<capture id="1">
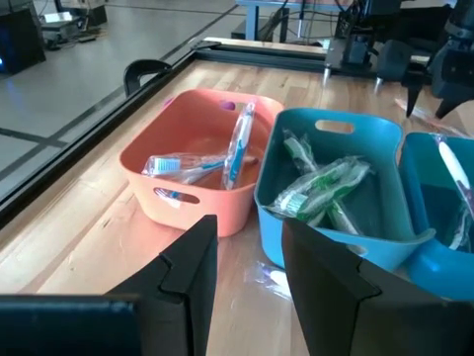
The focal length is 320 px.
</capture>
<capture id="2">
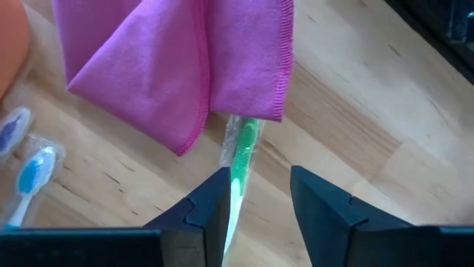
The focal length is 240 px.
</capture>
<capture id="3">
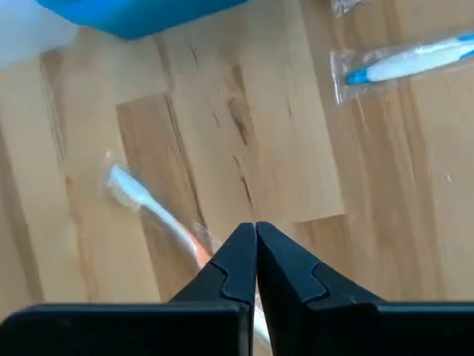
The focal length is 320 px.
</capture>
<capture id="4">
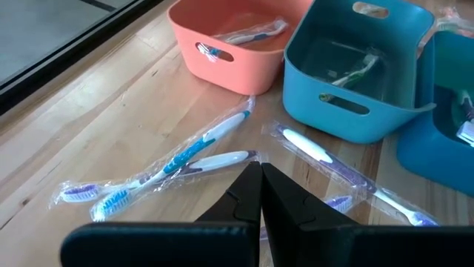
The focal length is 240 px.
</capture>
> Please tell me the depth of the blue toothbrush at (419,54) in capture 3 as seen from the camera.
Approximately 0.18 m.
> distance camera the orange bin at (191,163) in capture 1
I'd estimate 0.34 m.
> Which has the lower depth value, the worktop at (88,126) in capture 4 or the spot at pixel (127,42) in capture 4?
the worktop at (88,126) in capture 4
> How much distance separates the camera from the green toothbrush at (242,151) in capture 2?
0.16 m.
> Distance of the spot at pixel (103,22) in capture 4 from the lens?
I'd say 0.37 m.
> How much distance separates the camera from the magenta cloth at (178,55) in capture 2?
0.14 m.
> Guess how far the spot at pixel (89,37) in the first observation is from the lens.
Looks like 4.23 m.
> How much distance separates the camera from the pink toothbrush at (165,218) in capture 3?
It's roughly 0.21 m from the lens.
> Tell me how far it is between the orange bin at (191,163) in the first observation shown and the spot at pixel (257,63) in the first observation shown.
That's roughly 0.50 m.
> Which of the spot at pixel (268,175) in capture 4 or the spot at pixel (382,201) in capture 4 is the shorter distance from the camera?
The spot at pixel (268,175) in capture 4 is closer.
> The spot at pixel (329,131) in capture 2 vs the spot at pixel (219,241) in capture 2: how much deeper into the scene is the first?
Something like 0.09 m.
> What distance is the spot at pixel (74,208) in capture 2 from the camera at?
Maybe 0.17 m.
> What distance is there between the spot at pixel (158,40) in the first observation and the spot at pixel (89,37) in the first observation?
Looks like 1.00 m.
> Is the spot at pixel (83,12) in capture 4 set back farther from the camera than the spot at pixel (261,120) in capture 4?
Yes
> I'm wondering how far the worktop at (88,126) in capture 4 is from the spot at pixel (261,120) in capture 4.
Straight line: 0.20 m.
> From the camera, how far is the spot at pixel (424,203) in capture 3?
Roughly 0.19 m from the viewpoint.
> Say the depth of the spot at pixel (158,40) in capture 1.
Its depth is about 4.10 m.
